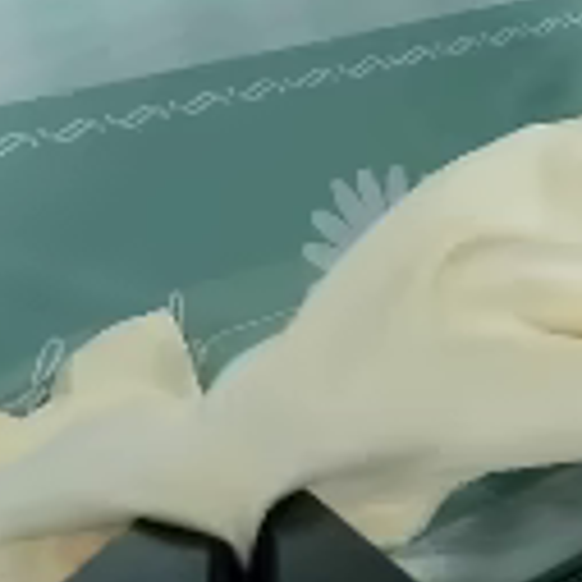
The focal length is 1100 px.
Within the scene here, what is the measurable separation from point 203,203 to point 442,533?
8.21 inches

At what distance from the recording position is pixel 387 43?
623mm

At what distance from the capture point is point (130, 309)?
1.688 feet

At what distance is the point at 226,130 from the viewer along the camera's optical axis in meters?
0.56

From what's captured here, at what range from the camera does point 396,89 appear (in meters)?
0.62

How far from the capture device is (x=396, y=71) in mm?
622

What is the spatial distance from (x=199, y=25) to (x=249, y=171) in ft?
0.26

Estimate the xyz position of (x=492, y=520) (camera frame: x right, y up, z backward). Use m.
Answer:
(0.107, -0.122, -0.582)

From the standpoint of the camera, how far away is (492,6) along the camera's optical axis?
67.1cm

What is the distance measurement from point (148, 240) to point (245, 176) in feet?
0.21

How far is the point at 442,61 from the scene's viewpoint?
2.100 feet

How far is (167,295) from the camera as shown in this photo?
52.5 cm

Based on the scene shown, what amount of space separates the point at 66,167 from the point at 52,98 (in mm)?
34

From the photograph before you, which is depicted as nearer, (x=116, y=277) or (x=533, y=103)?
(x=116, y=277)

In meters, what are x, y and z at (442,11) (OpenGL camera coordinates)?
(0.088, 0.162, -0.648)

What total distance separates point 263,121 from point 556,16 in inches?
9.17

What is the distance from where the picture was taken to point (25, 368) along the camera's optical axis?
48.5cm

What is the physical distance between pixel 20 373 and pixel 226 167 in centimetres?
15.0

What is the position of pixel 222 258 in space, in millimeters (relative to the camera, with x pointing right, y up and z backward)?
(-34, 16, -543)
